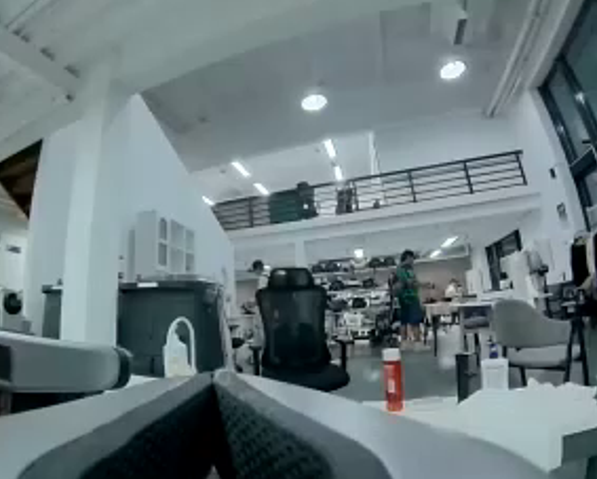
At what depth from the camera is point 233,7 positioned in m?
1.541

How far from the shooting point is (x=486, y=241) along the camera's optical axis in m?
7.169

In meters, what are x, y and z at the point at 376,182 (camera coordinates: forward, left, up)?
(7.284, -1.788, 1.268)

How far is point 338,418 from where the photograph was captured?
78mm

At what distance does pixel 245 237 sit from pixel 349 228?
91.53 inches

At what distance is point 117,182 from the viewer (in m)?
1.731

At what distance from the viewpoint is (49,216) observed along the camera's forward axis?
6.486 feet

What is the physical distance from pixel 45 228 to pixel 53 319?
28.76 inches

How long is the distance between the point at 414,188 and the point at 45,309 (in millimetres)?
6962

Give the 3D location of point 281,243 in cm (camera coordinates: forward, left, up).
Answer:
(712.4, 36.7, -9.6)

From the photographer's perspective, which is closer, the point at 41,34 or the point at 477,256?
the point at 41,34

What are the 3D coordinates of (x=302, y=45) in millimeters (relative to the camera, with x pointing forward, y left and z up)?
(5484, -216, 3644)

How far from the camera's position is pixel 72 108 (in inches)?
72.79

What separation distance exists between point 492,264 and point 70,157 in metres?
8.260

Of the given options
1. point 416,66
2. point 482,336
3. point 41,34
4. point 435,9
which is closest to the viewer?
point 41,34

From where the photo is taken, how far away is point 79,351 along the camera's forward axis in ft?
0.457

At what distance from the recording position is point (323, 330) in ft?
7.554

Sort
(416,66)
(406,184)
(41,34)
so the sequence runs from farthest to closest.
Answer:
1. (406,184)
2. (416,66)
3. (41,34)

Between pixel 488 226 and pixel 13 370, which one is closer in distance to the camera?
pixel 13 370

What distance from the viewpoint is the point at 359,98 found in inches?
273.21

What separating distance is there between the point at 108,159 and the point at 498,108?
8.046 metres

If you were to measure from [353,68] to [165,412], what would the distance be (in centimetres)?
716.7

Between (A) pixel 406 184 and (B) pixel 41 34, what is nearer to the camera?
(B) pixel 41 34
